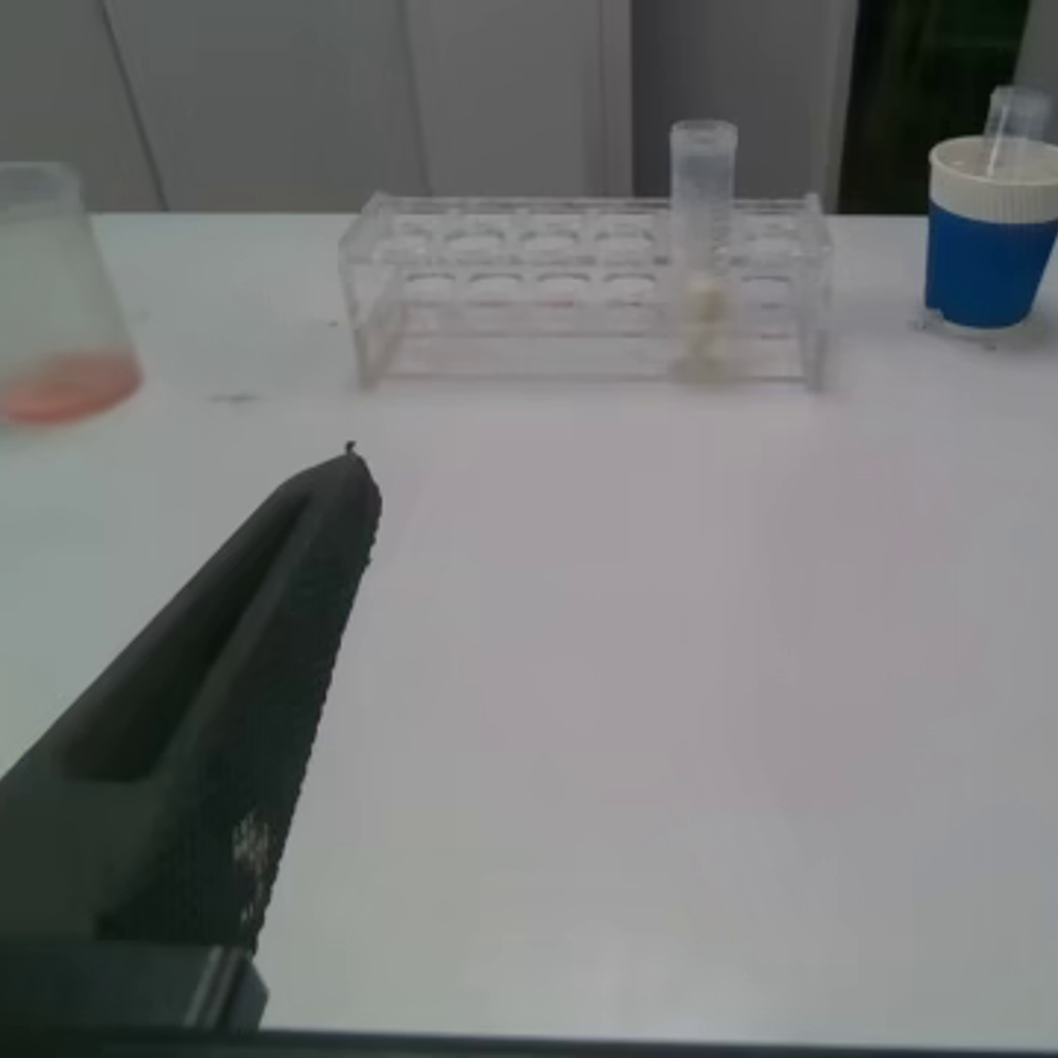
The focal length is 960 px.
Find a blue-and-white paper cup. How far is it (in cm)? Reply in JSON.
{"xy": [997, 216], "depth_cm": 48.0}
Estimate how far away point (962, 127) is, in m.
2.421
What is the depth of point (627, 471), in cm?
42.7
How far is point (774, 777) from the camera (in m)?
0.300
